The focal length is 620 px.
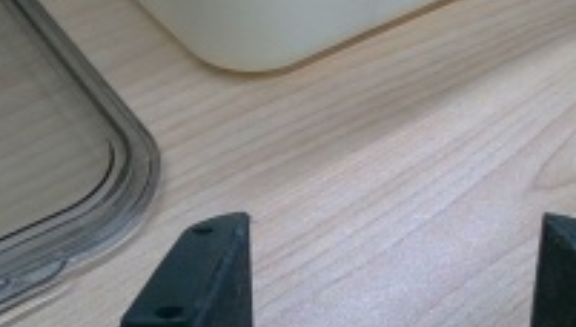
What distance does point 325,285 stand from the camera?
14.9 centimetres

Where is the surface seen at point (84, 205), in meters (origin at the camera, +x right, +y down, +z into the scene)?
(-0.051, 0.011, 0.162)

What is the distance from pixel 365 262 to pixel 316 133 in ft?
0.161

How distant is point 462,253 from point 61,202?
105 millimetres

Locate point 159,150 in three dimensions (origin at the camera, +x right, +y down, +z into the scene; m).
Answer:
(-0.036, -0.003, 0.181)

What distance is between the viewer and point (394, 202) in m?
0.168

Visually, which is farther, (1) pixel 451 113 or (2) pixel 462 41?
(2) pixel 462 41

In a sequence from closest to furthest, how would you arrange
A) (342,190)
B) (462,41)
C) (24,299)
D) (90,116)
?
(24,299) → (342,190) → (90,116) → (462,41)

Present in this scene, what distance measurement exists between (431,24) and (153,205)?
123 millimetres

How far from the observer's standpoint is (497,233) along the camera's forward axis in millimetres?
159

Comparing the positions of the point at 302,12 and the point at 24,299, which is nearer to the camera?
the point at 24,299

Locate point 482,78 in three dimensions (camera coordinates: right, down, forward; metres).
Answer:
(0.065, -0.028, 0.206)

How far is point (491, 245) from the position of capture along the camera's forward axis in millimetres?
156

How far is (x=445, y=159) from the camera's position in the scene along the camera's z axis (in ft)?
0.589

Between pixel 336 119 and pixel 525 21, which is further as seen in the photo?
pixel 525 21

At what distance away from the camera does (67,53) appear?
21.1 centimetres

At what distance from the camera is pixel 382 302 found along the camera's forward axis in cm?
14.5

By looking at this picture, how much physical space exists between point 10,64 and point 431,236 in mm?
145

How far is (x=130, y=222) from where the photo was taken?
16.3 centimetres

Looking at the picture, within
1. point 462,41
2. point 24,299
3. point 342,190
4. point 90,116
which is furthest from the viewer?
point 462,41

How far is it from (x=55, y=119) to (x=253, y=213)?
0.227ft

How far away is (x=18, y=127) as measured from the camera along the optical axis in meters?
0.188
